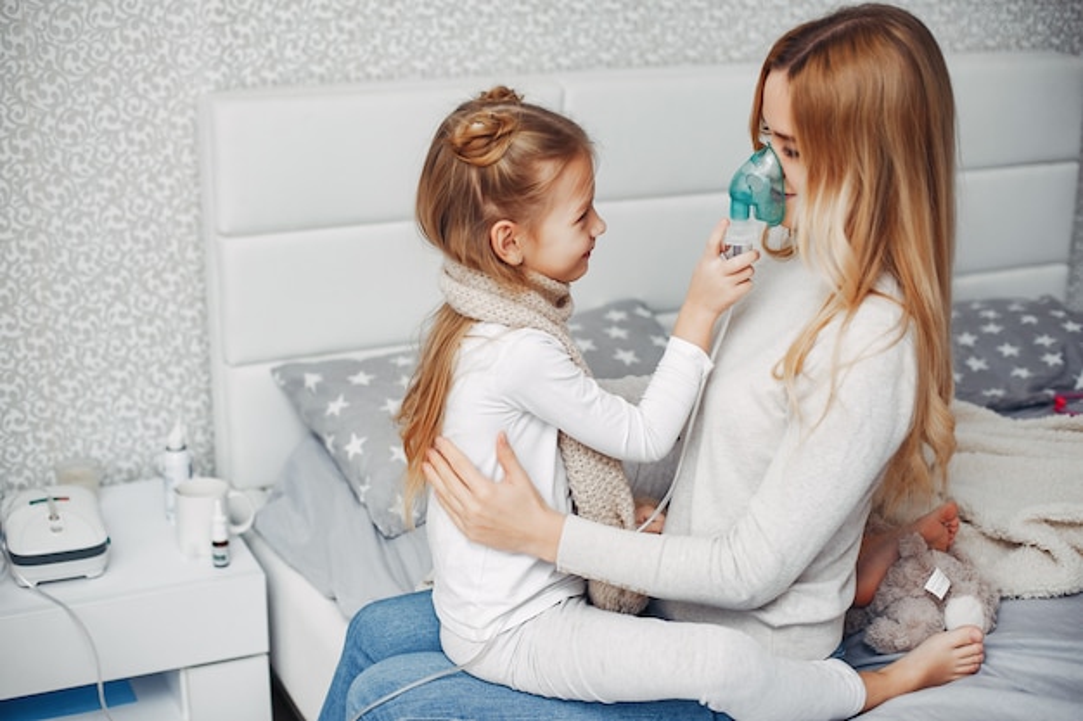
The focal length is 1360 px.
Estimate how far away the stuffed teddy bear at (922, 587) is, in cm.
175.8
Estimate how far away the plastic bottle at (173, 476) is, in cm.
244.5
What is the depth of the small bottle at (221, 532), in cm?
228.5
